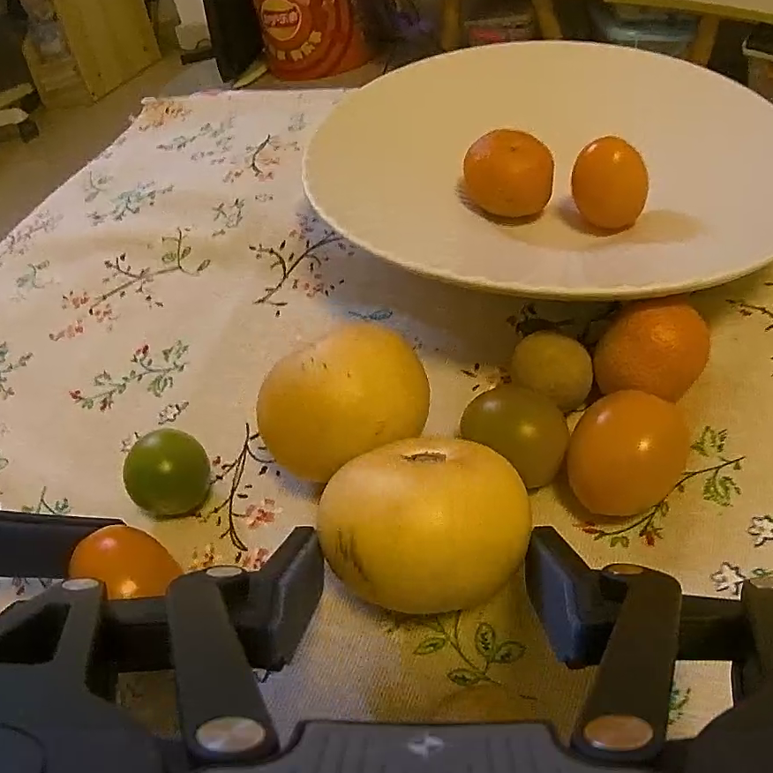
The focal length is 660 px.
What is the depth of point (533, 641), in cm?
15.9
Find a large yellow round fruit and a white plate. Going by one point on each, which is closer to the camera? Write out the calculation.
Large yellow round fruit: at (421, 525), depth ≈ 13.1 cm
White plate: at (735, 175), depth ≈ 24.5 cm
Compare the depths: 13.1 < 24.5
Closer to the camera: large yellow round fruit
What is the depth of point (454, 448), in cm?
14.4
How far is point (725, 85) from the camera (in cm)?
26.9
